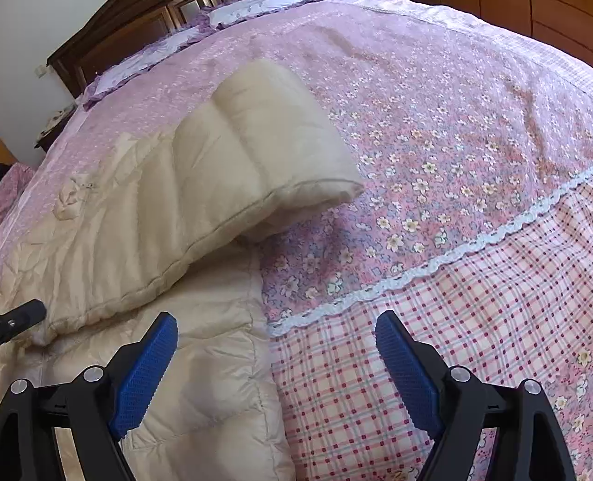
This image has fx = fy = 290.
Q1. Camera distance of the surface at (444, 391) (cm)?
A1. 6.4 centimetres

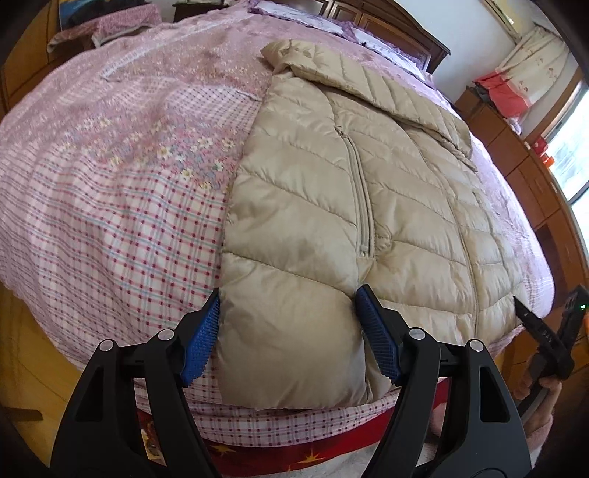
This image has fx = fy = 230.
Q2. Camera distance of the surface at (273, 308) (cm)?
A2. 9.7 centimetres

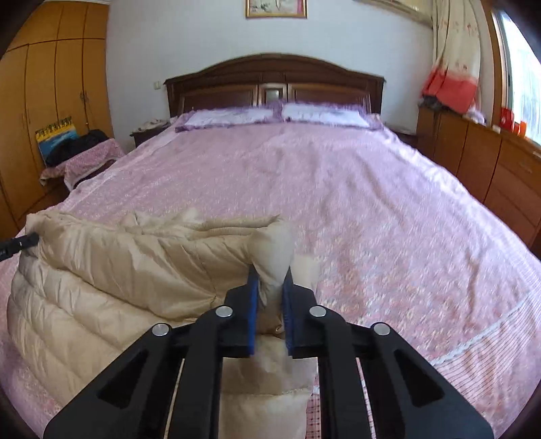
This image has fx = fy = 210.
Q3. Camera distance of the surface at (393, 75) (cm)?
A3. 138.0 centimetres

